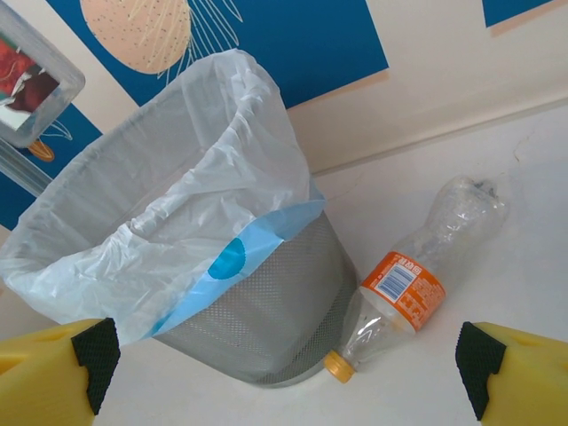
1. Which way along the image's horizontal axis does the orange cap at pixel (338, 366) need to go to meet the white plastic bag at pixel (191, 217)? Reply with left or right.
left
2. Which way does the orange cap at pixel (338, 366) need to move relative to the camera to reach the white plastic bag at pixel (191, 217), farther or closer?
closer
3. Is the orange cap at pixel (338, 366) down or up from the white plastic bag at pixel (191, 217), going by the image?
down
